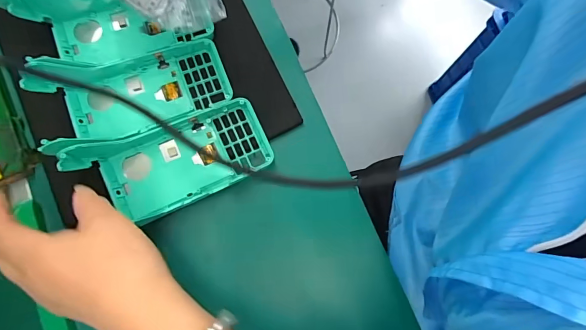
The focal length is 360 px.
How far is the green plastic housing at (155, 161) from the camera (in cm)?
32.7
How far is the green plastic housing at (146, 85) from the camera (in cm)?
34.5
